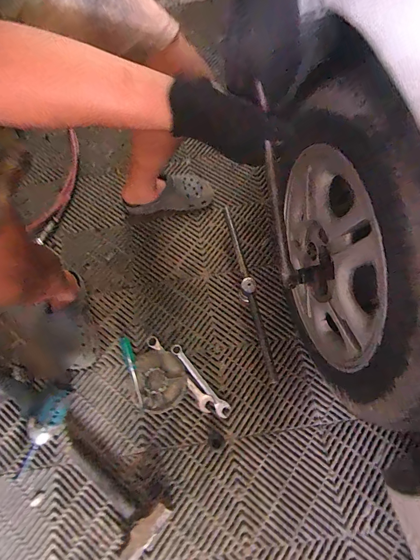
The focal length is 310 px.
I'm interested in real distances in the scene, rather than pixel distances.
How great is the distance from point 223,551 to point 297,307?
51.1 cm

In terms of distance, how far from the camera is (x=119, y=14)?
0.41 meters

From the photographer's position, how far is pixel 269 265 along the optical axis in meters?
0.84

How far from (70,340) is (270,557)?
0.64 meters

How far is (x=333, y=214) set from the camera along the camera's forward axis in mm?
502

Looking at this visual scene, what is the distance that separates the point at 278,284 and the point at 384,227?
0.47 meters

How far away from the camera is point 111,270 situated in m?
0.86

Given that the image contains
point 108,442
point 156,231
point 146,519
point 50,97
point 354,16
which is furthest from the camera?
point 156,231

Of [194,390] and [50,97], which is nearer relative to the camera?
[50,97]

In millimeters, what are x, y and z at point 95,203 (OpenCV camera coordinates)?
(-349, -234, 949)

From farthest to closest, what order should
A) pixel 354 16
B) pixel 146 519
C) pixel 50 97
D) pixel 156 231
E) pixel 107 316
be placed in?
pixel 156 231
pixel 107 316
pixel 146 519
pixel 50 97
pixel 354 16

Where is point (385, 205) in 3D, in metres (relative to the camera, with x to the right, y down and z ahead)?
(0.193, -0.082, 0.345)

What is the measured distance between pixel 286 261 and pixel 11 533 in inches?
30.68

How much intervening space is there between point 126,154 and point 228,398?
790 mm

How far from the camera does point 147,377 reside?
2.416 feet

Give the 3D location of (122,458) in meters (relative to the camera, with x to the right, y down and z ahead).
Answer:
(-0.192, 0.391, 0.685)

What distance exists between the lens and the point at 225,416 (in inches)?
27.91

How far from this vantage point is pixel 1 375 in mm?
753

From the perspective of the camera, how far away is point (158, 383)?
721mm

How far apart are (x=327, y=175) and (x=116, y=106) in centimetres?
33.9

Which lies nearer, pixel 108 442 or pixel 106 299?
pixel 108 442

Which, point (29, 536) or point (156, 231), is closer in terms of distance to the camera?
point (29, 536)

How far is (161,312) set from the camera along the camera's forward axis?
2.668 feet
